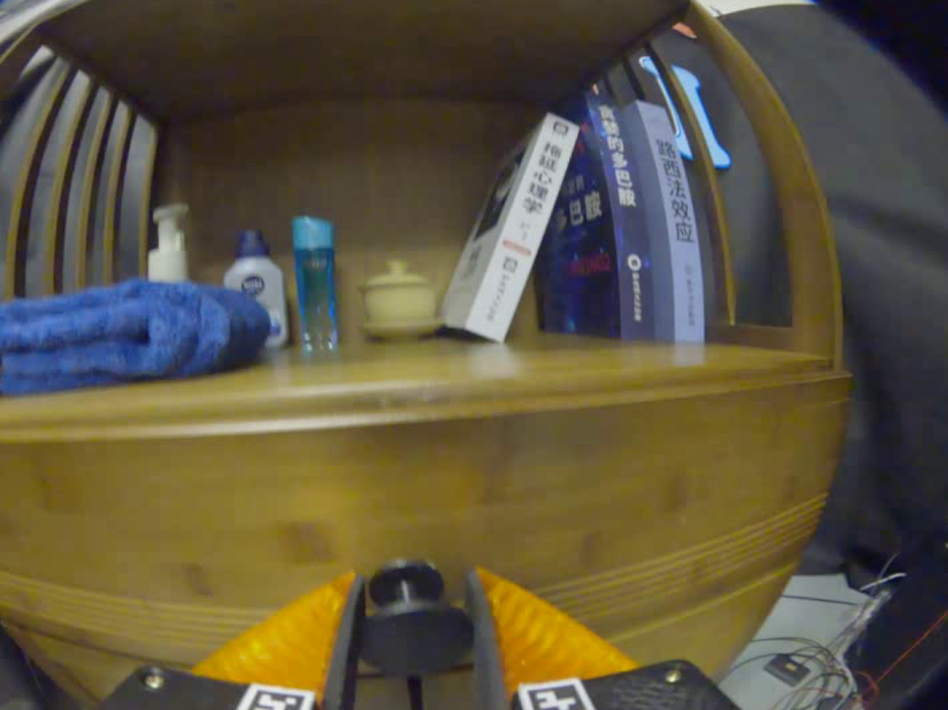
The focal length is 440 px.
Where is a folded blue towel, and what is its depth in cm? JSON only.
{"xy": [118, 334], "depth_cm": 18.3}
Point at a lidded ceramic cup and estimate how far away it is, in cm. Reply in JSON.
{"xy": [399, 298], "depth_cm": 37.8}
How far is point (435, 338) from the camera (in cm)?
40.7
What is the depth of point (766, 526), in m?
0.172
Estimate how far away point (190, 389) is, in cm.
16.3
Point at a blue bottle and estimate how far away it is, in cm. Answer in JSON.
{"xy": [314, 281], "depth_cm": 39.6}
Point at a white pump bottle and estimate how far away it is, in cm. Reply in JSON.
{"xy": [168, 243], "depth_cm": 37.4}
